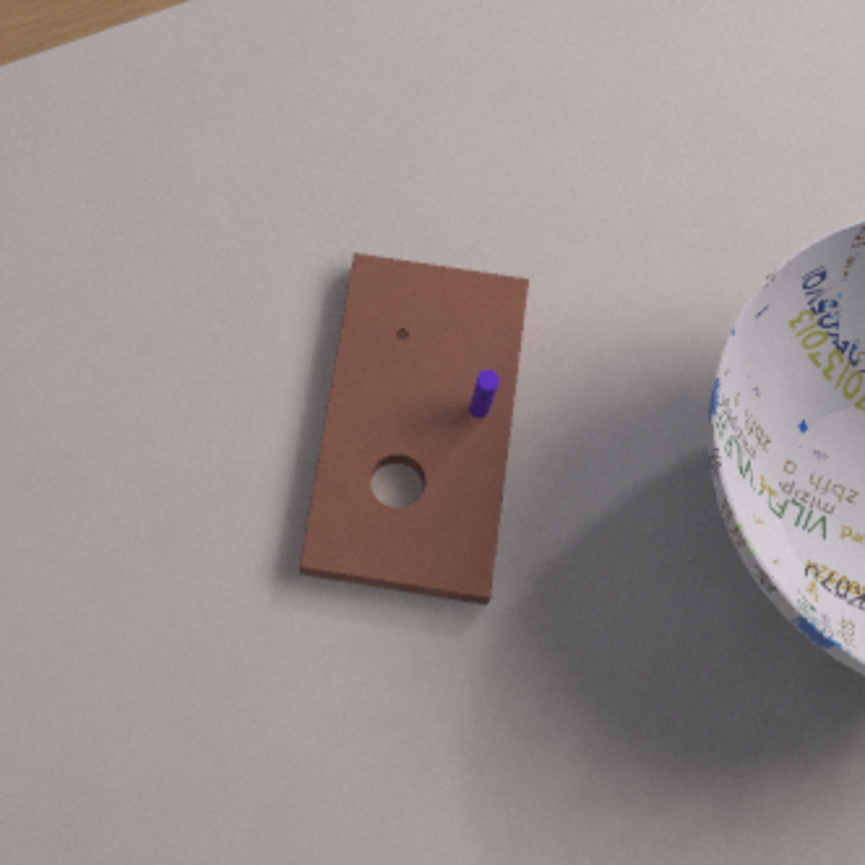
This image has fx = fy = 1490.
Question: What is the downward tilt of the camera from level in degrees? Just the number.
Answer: 71

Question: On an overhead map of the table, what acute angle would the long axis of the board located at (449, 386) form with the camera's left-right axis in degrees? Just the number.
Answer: 82

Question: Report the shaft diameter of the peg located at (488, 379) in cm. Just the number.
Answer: 1.1

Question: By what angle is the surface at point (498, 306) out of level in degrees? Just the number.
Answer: 0

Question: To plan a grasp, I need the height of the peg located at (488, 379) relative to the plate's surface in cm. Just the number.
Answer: 4.5

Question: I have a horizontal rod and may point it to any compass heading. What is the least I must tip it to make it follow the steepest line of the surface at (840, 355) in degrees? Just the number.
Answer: 51

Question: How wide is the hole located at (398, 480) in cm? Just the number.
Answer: 3.0

